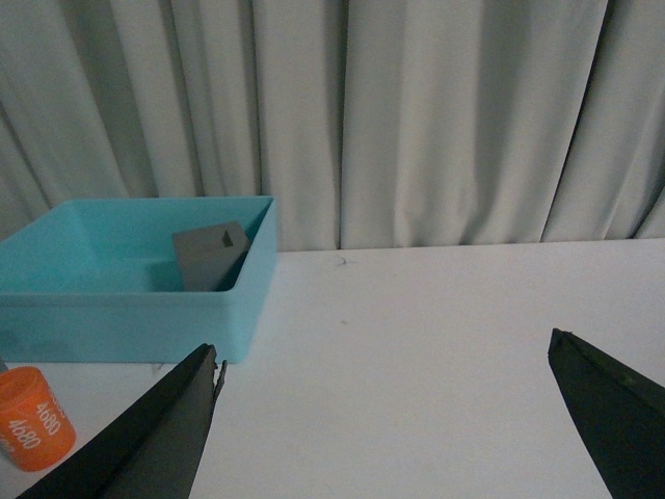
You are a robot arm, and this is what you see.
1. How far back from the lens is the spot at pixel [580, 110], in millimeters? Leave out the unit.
544
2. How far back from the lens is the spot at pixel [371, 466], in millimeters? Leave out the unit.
352
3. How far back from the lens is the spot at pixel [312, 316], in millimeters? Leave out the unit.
524
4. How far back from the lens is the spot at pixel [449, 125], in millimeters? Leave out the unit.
553
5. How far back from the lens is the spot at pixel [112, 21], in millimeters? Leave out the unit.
487
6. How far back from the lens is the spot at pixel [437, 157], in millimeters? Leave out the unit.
580
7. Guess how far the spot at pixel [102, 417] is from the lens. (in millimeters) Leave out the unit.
399
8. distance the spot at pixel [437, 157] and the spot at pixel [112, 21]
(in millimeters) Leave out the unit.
442
